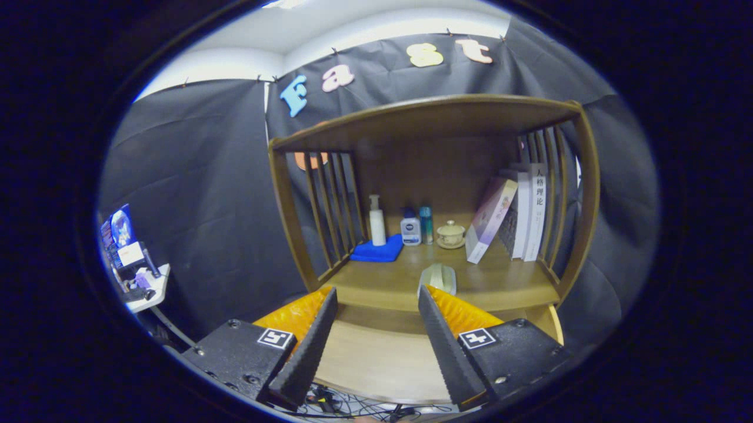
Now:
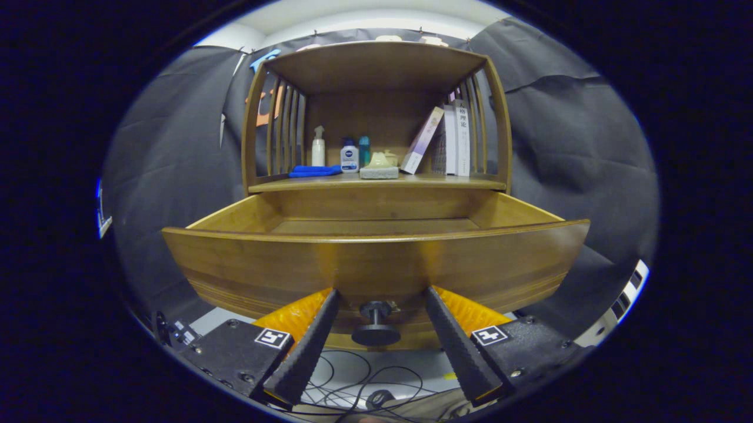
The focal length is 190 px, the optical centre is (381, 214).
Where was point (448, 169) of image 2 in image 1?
[515, 253]
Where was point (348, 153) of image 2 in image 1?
[409, 226]
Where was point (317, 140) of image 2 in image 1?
[374, 211]
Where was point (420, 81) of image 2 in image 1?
[484, 130]
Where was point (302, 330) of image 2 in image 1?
on the gripper
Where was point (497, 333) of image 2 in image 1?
on the gripper
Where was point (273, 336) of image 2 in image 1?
on the gripper
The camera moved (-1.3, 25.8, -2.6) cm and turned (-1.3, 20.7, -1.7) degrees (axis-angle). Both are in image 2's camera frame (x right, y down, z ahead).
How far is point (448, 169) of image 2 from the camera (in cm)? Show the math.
Match in image 1: (515, 253)
Lens distortion: too large to triangulate
Estimated depth ≈ 49.5 cm
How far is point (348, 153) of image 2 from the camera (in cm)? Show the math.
Match in image 1: (409, 226)
Lens distortion: too large to triangulate
Estimated depth ≈ 58.8 cm
